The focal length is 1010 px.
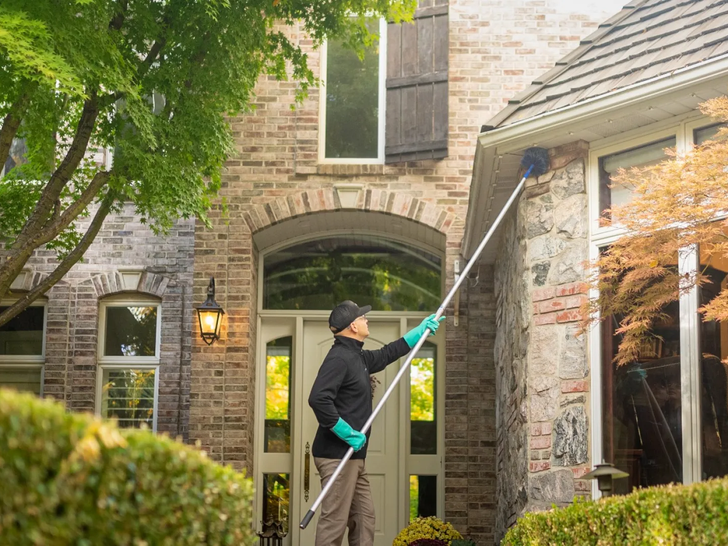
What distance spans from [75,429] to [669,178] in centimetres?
370

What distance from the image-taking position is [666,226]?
5.10 meters

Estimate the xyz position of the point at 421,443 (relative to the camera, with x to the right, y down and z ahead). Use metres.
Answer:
(0.62, 1.83, 10.87)

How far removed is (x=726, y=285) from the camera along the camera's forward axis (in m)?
5.23

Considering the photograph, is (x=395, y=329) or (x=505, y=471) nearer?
(x=505, y=471)

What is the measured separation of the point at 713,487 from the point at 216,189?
21.5 ft

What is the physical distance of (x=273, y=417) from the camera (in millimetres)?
10901

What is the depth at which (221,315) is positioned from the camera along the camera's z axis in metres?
9.94

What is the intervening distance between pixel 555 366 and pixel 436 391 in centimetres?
464

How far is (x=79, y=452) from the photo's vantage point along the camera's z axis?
2.10 meters

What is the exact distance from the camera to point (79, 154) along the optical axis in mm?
7987

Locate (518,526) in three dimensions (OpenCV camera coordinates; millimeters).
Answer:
(839, 1371, 5459)

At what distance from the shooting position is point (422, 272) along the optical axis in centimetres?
1116

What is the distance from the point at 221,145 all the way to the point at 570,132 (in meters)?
3.15

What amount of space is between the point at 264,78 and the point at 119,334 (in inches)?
127

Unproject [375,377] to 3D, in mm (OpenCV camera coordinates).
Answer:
(129, 1135, 10975)

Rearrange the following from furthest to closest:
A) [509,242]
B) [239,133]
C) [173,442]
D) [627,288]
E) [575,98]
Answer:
1. [239,133]
2. [509,242]
3. [575,98]
4. [627,288]
5. [173,442]

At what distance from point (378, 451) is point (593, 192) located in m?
5.21

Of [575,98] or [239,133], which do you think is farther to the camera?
[239,133]

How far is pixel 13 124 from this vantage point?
296 inches

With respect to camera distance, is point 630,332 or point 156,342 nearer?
point 630,332

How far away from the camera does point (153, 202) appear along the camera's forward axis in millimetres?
8087

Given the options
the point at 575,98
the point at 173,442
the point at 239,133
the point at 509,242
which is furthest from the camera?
the point at 239,133
